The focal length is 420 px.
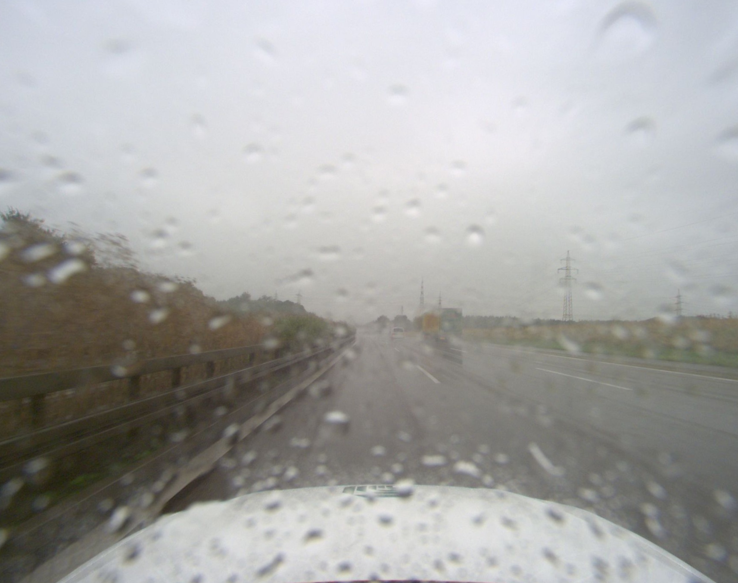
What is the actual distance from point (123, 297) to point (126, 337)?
47 cm

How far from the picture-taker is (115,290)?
4.77 metres

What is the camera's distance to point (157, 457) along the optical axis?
15.1 ft

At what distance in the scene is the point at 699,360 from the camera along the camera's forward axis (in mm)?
17810

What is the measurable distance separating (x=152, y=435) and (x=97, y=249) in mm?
2371

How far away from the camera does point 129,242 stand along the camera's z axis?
5.43m

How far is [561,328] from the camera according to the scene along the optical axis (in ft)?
134

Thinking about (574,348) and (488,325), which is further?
(488,325)

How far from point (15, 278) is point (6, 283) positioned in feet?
1.47

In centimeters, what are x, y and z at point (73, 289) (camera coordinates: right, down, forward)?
(-322, -1, 458)

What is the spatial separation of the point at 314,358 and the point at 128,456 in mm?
12218

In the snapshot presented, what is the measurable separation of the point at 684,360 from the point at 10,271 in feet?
76.1

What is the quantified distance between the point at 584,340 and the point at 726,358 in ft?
54.2

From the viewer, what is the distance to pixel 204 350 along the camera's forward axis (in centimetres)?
704

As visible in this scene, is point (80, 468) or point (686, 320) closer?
point (80, 468)

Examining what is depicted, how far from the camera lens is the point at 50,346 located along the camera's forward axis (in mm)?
4439

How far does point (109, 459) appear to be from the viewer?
4.19m

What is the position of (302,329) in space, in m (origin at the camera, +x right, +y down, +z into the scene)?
(-2.34, 1.34, 14.66)

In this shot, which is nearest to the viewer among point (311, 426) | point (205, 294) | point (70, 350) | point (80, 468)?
point (80, 468)

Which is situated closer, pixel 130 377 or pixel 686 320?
pixel 130 377

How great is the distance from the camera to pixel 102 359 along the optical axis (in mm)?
4718

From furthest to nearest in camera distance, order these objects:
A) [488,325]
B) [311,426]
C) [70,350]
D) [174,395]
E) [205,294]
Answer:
[488,325] → [205,294] → [311,426] → [174,395] → [70,350]

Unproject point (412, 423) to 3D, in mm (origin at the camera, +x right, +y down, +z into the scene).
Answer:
(674, 2054, 6390)
